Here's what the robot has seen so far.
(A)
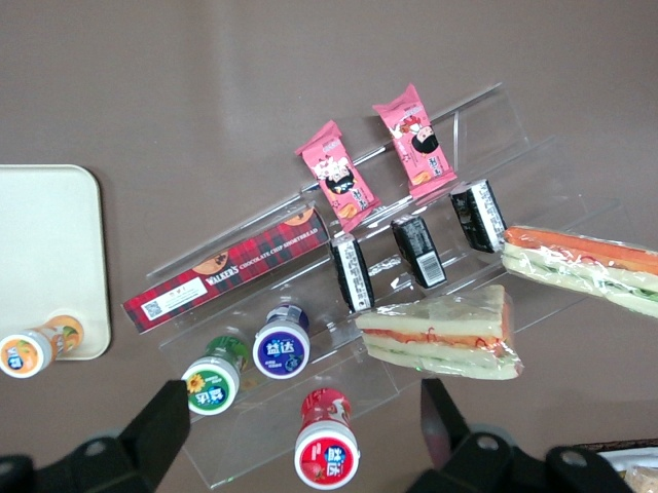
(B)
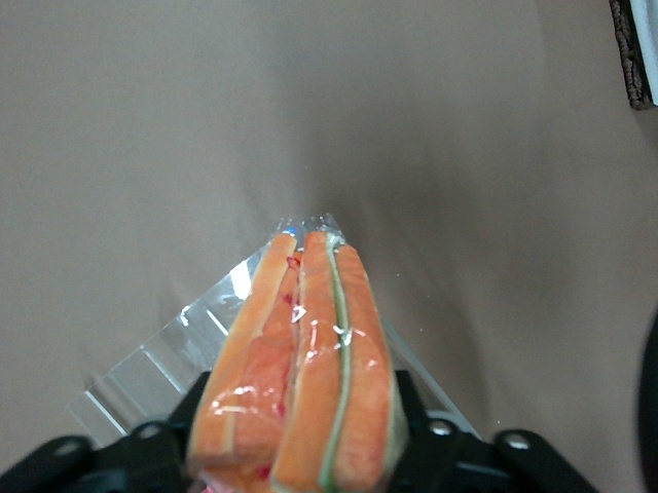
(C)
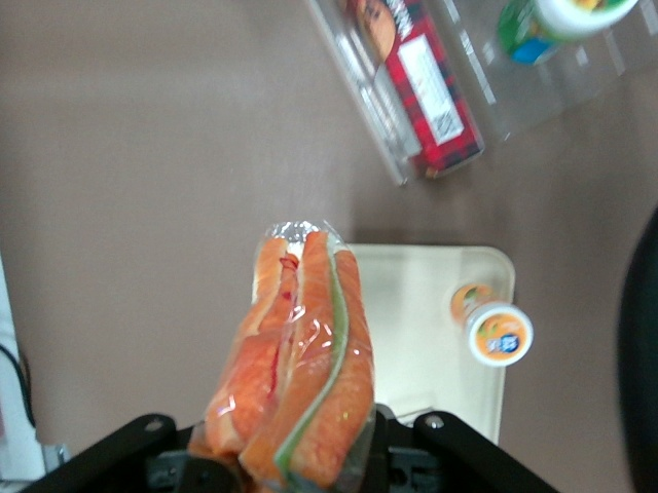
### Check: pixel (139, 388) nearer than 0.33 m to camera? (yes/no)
No

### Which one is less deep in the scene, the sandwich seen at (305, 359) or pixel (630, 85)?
The sandwich seen at (305, 359) is closer.

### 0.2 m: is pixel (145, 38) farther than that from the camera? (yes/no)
Yes

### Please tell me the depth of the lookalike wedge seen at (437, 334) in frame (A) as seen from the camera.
Depth: 0.336 m.

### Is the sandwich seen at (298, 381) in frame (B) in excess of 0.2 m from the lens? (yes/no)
No

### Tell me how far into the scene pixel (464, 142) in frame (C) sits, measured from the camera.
It's roughly 0.289 m from the lens.

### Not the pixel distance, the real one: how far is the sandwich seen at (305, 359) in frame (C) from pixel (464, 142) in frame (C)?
Just about 0.235 m.

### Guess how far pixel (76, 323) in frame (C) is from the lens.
0.459 m.

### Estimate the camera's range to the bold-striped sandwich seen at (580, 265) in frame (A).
About 0.346 m from the camera.

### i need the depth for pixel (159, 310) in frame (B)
That's 0.342 m.

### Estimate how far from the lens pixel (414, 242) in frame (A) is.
About 0.404 m from the camera.

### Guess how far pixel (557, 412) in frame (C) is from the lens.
That's 0.440 m.

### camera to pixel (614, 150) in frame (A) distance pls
The camera is 0.539 m from pixel (614, 150) in frame (A).

